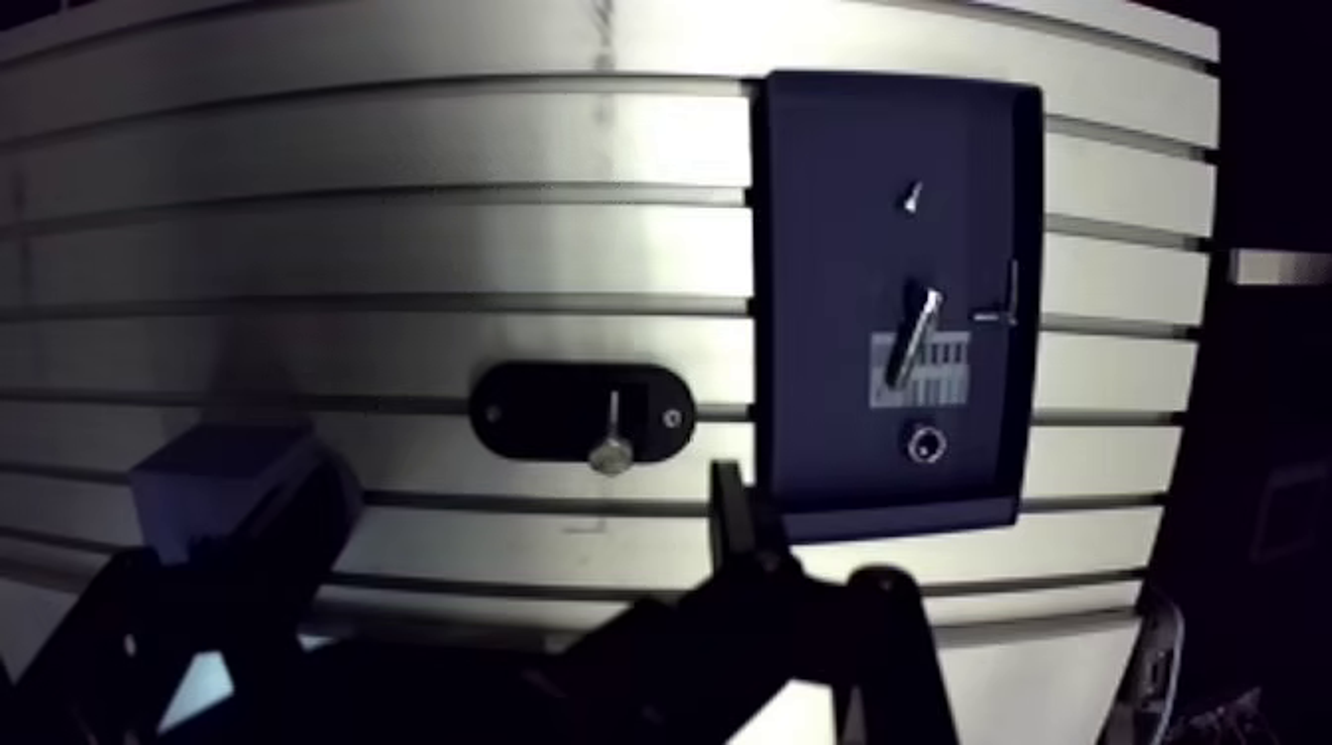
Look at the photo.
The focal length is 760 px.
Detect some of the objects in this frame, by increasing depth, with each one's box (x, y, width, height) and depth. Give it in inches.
1. metal bolt: [589, 390, 45, 88], 12.0 in
2. dark blue tray: [751, 71, 292, 470], 12.6 in
3. black oval plate: [470, 363, 228, 101], 13.4 in
4. metal ring: [906, 424, 41, 42], 13.6 in

